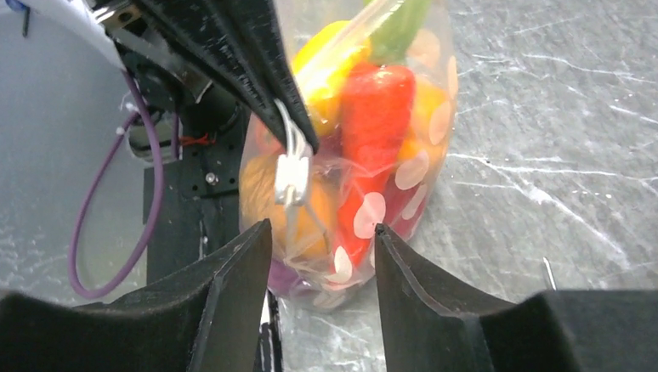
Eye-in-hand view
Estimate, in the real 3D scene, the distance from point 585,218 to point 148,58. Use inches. 15.7 inches
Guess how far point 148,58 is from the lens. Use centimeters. 28.3 centimeters
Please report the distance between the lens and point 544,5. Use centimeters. 43.3 centimeters
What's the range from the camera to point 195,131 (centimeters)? 39.5 centimeters
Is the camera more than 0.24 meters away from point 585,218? Yes
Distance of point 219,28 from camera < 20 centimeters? Yes
